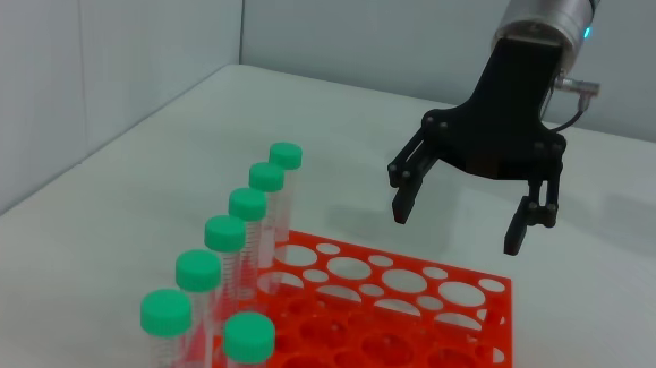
Input: What does the green cap at (249,340) measure across in metres? A rough figure will do.
Output: About 0.02 m
Input: What's the depth to the green cap at (249,340) in metres? A rough figure will do.
Output: About 0.27 m
